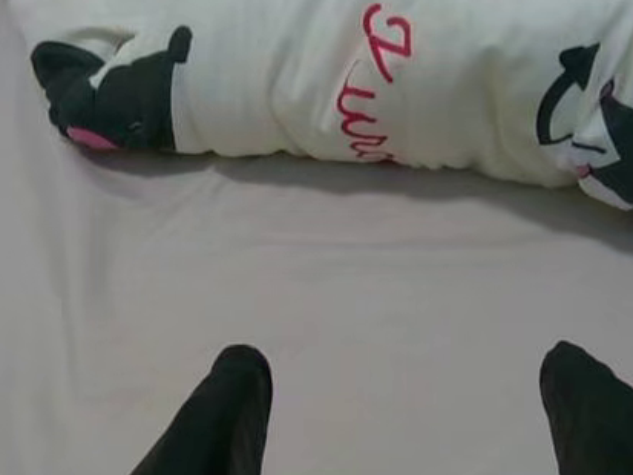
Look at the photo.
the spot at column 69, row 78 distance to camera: 40 centimeters
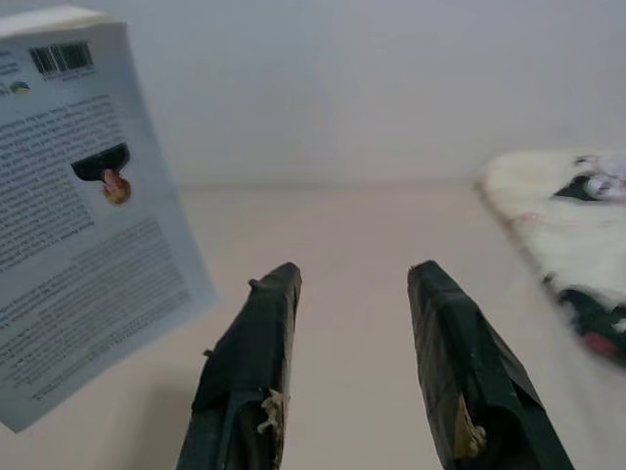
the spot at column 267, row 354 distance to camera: 7 centimeters
